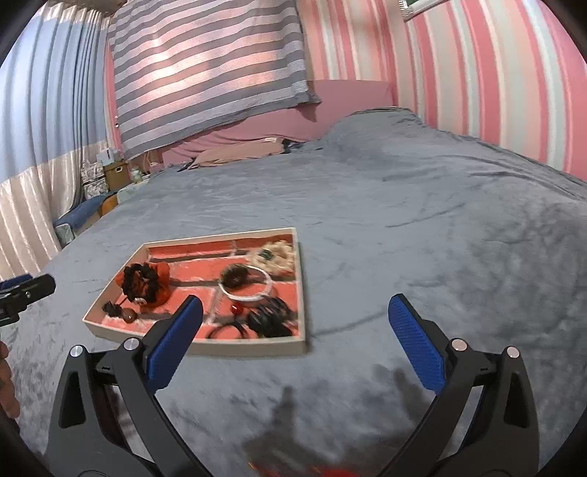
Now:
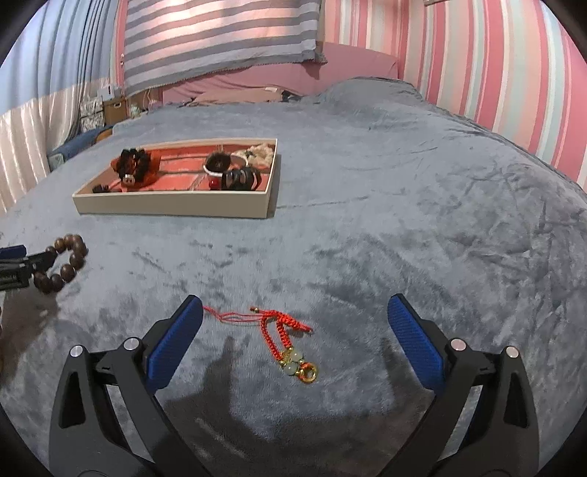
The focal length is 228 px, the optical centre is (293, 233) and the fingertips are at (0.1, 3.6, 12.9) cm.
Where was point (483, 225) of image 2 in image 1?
[524, 305]
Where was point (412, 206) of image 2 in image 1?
[454, 299]
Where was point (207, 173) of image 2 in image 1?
[227, 294]
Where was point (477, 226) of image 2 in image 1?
[519, 309]
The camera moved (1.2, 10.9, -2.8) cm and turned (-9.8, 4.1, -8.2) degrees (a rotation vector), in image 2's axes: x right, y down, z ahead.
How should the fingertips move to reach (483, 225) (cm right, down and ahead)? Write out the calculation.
In image 1: (524, 305)
Lens distortion: too large to triangulate
Estimated depth ≈ 21.9 cm
Right of the camera ≈ 24.8 cm
Down from the camera ≈ -1.1 cm
From the fingertips = (right, down, depth) - fingertips = (24.8, -1.1, 21.9) - (0.1, 3.6, 12.9) = (24.7, -4.7, 9.0) cm
Between the fingers? no
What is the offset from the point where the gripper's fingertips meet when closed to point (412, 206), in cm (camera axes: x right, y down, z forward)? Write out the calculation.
In image 1: (454, 299)
Lens distortion: too large to triangulate
Estimated depth ≈ 28.1 cm
Right of the camera ≈ 16.5 cm
Down from the camera ≈ -3.7 cm
From the fingertips = (right, down, depth) - fingertips = (16.5, -3.7, 28.1) - (0.1, 3.6, 12.9) = (16.4, -7.3, 15.2) cm
Between the fingers? no
